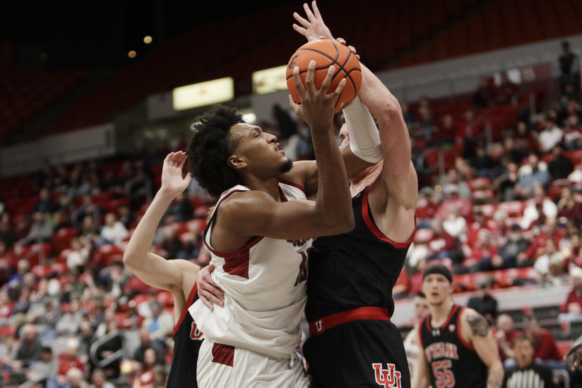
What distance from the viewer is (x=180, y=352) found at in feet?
12.2

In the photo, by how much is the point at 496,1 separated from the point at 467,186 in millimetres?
9740

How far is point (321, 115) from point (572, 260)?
22.2 ft

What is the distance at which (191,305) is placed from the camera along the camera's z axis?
3549mm

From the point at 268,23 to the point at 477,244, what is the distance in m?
15.0

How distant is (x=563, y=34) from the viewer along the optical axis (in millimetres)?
16312

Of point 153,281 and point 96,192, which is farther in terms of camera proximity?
point 96,192

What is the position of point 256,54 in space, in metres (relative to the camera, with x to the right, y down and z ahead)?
(-1.06, -4.25, 21.73)

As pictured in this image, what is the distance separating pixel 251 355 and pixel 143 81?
2112 cm

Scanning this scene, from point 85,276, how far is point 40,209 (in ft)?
14.8

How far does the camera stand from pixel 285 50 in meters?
20.9

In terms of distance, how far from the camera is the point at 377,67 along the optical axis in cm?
1872

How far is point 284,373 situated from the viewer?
3.15 m

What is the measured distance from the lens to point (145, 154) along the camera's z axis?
19.2 meters

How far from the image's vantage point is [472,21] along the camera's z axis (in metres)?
19.0

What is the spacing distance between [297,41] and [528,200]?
11935 mm

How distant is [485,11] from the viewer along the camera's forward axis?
19203mm

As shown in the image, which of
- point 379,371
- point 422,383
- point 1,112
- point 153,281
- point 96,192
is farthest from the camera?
point 1,112

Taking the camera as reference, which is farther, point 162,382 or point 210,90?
point 210,90

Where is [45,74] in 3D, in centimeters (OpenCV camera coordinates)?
(-829, -406, 2412)

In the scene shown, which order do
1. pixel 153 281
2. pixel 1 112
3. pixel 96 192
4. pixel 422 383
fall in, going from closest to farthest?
1. pixel 153 281
2. pixel 422 383
3. pixel 96 192
4. pixel 1 112

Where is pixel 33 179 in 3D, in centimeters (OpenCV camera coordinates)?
(-751, -44, 2083)
